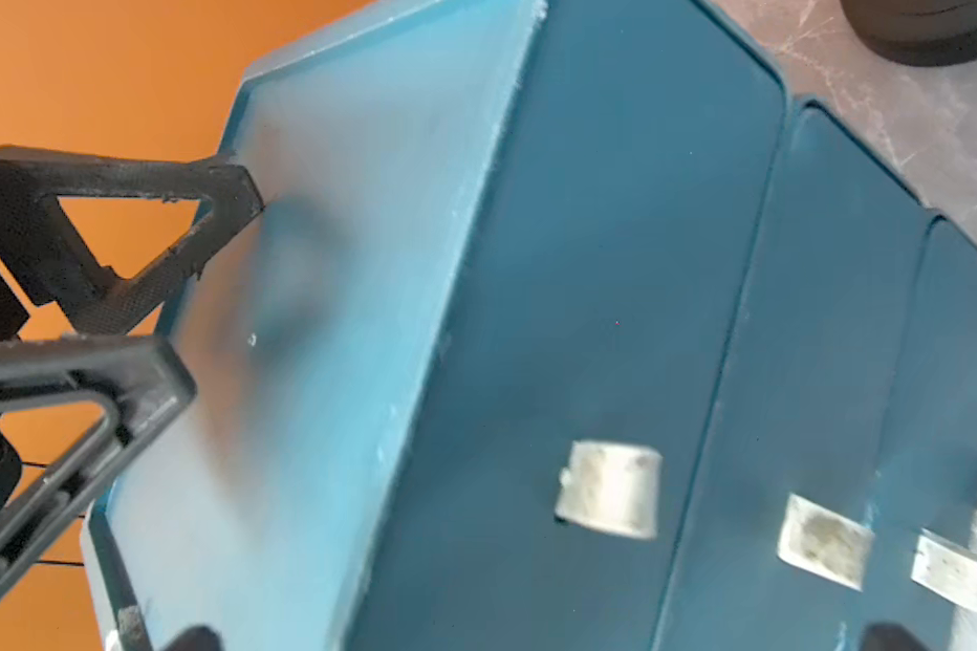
Report the depth value at the drawer fronts.
[A] 5 inches
[B] 9 inches
[A]
Would a 0.3 inches slot accommodate the pale tab handle widthwise?
[A] Yes
[B] No
[B]
